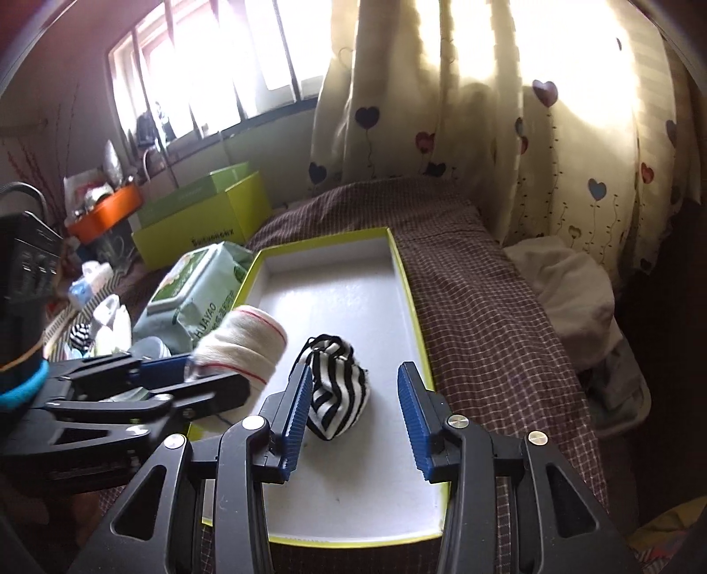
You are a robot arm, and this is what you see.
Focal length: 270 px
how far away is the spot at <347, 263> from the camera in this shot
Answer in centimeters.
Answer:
30.8 centimeters.
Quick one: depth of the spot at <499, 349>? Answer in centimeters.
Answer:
18.0 centimeters.
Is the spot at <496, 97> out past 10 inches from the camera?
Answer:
Yes.
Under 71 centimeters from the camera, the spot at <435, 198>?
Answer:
Yes.
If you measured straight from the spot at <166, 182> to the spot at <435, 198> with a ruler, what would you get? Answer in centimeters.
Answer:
70.3 centimeters.
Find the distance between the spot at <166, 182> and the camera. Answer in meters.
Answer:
0.581 meters.
